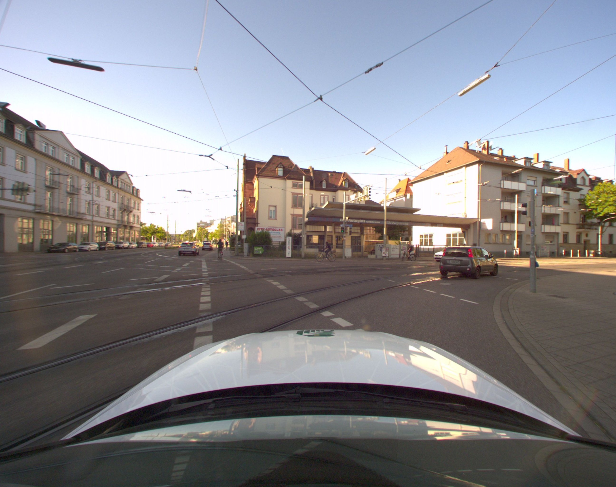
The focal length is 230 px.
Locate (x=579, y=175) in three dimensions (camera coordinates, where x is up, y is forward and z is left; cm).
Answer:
(1062, 3733, -4319)

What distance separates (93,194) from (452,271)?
197 feet

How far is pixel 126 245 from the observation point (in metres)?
50.1

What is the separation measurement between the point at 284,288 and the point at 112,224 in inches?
2437

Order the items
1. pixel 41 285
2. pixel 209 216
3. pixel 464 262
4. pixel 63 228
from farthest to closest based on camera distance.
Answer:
pixel 209 216
pixel 63 228
pixel 464 262
pixel 41 285

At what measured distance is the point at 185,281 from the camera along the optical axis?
29.1ft

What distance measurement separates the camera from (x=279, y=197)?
4185cm

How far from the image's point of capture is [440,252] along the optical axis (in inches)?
445

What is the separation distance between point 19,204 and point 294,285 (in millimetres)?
42388

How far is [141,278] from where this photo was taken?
30.2ft

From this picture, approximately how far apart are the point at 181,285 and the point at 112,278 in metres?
3.70

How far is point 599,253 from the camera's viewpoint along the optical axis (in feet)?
109

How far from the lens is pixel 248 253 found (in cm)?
2681

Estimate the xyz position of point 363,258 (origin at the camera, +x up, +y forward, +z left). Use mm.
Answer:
(-1648, 23991, -5351)

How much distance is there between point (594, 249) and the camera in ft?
127

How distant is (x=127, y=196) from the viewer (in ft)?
194

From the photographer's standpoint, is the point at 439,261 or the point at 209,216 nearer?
the point at 439,261

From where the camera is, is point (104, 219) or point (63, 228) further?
point (104, 219)

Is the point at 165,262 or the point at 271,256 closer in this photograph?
the point at 165,262

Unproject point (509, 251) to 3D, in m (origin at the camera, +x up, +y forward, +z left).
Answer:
(-1.32, 31.94, -27.27)

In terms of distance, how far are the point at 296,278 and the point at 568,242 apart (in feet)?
159

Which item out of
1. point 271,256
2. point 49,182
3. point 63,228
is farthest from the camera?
point 63,228

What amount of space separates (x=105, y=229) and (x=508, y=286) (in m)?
66.6
